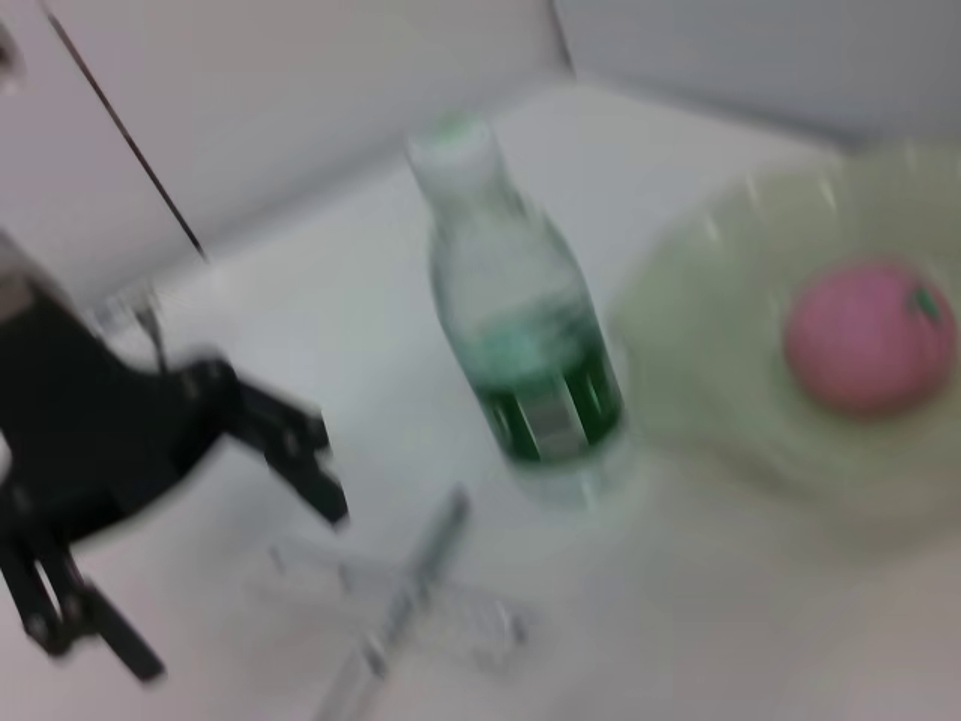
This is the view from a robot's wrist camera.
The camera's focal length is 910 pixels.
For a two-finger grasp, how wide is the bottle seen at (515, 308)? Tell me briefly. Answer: The estimated width of the bottle seen at (515, 308) is 57 mm.
